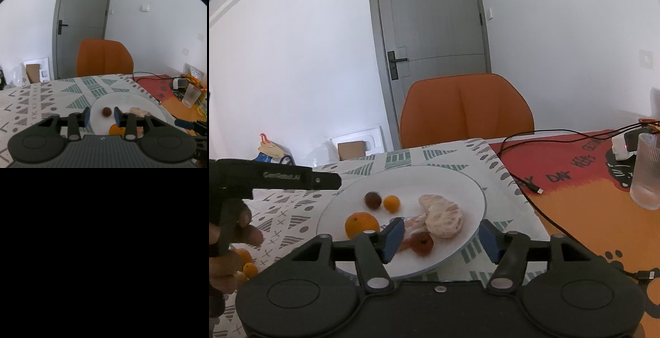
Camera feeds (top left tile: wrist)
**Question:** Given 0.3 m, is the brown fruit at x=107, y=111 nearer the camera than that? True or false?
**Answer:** True

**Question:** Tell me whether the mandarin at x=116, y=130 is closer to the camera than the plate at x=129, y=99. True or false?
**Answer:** True

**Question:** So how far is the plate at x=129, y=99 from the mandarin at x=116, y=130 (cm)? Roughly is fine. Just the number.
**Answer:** 13

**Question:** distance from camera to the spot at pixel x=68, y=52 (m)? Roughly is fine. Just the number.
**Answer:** 1.42

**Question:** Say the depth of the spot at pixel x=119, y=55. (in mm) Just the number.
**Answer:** 745

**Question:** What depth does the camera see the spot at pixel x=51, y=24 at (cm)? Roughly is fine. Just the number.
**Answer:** 106

